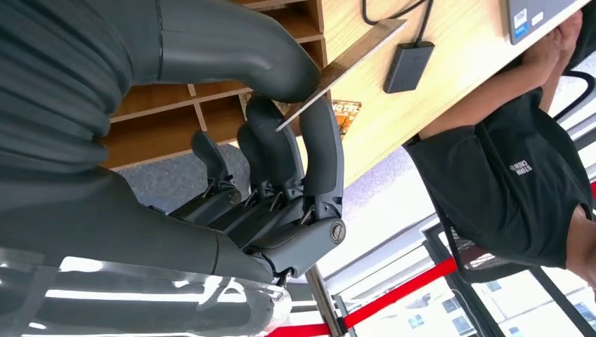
<question>Please give distance of the spot at pixel (486, 177) from the spot at pixel (367, 21). Give it in cm. Number only.</question>
<answer>38.6</answer>
<question>The spot at pixel (486, 177) is how far from the camera in cm? Number only.</question>
<answer>52.1</answer>
<question>What's the camera depth reading for the spot at pixel (367, 21) in cm? Number only.</question>
<answer>28.0</answer>
